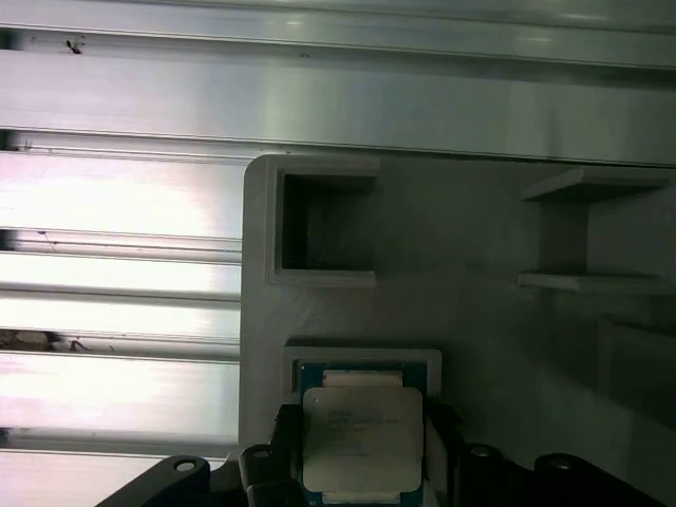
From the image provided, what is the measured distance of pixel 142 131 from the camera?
165mm

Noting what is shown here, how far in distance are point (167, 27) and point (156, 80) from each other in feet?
0.071

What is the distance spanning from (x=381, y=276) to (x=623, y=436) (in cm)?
11.6

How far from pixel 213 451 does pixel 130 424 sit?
36 millimetres

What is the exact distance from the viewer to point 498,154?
0.547ft

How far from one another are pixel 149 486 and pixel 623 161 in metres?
0.197

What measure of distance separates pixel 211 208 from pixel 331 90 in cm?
6.7

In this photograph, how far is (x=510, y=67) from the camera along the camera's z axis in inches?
6.59

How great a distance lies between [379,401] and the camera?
0.485 feet

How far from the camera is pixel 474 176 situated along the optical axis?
16.1cm

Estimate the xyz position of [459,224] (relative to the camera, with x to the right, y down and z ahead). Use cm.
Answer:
(4.8, -1.4, 16.1)

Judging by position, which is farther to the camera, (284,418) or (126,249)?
(126,249)

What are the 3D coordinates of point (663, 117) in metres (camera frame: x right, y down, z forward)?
(0.132, -0.057, 0.167)

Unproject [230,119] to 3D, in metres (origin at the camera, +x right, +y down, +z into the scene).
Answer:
(-0.042, -0.055, 0.165)

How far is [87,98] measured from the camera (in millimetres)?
164

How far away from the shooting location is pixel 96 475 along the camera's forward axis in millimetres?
168

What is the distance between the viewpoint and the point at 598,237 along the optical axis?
0.154 m

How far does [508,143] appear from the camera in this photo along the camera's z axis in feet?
0.546

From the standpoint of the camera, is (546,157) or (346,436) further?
(546,157)

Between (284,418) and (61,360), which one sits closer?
(284,418)

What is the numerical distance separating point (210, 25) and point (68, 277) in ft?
0.379
